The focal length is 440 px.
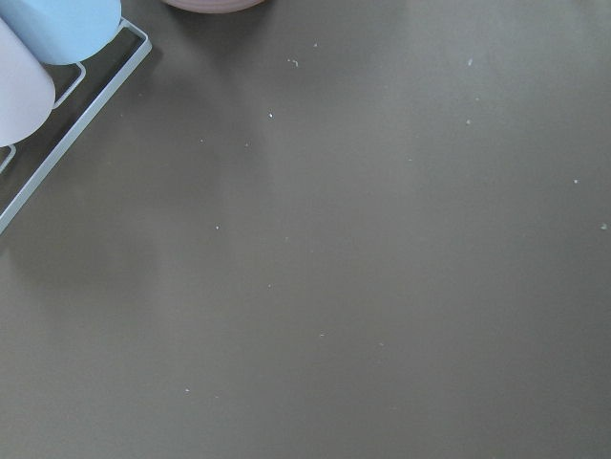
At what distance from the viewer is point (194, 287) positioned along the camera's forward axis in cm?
36.3

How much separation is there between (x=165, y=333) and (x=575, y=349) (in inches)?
13.49

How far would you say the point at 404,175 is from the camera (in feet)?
1.268

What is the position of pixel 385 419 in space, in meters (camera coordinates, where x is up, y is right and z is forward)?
(-0.151, 0.064, 0.359)

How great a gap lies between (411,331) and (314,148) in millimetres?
175

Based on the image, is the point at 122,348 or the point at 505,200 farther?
the point at 505,200

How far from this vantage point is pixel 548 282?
38.3cm

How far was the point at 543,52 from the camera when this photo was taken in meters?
0.411

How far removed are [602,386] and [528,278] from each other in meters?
0.109

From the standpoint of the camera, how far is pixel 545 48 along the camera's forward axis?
412mm

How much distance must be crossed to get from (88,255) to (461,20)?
1.275 feet

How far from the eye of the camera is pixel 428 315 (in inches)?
14.65

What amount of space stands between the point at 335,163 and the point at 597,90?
256mm

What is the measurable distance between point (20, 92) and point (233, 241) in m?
0.178

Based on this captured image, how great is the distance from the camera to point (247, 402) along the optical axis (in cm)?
35.4

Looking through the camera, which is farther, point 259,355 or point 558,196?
point 558,196

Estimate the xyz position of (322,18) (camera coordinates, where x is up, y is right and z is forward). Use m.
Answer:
(0.192, 0.015, 0.400)

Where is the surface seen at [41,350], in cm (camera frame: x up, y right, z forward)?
(-9.3, -20.8, 34.8)

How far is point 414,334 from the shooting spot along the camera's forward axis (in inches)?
14.54

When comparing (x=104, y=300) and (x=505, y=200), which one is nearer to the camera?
(x=104, y=300)

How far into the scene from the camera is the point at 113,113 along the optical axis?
1.236 ft
